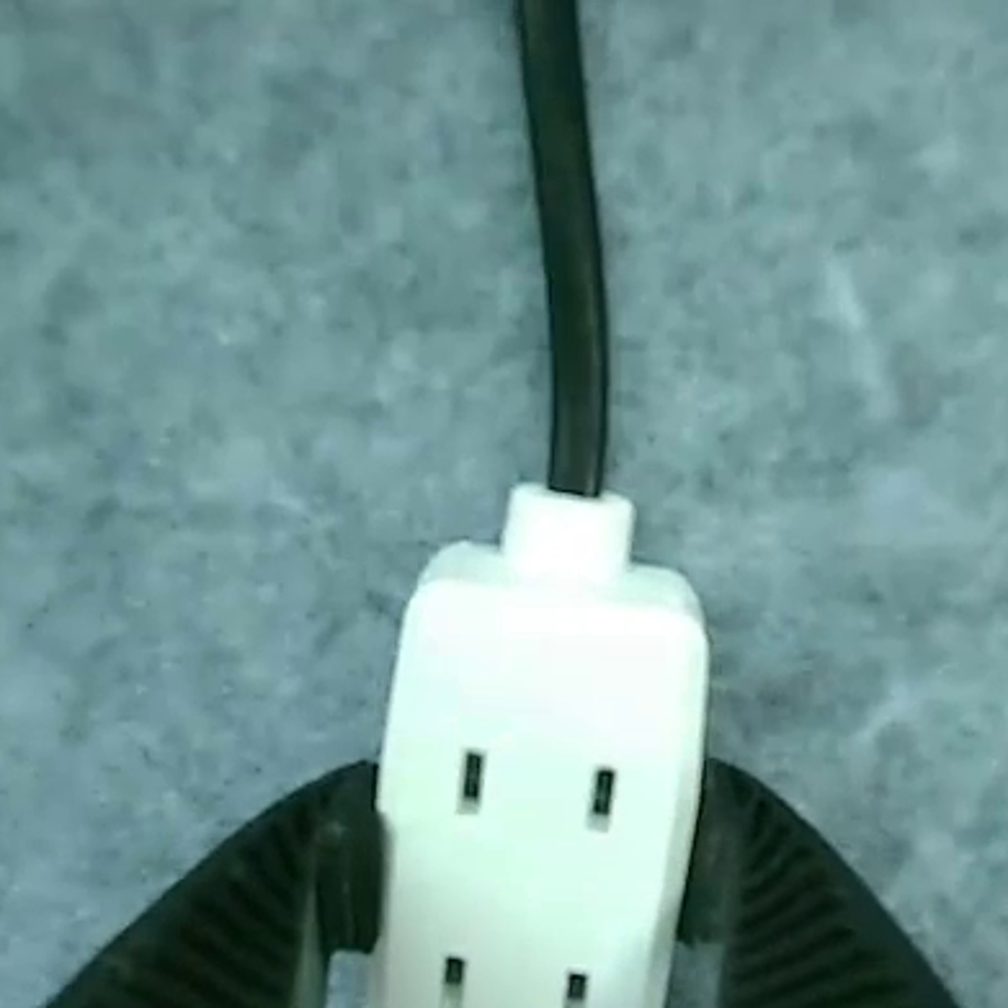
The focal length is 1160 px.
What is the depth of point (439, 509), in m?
0.120
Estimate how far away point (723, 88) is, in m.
0.104
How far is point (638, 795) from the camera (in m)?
0.108
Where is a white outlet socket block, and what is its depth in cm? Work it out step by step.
Position in the image: (545, 710)
Endpoints: (383, 752), (699, 799)
Span in the image = √((699 - 383)² + (799 - 752)²) = 319 px
True span ≈ 3.0 cm
Distance from the camera = focal length · true span / span in the image = 1160 · 3.0 / 319 = 10.9 cm
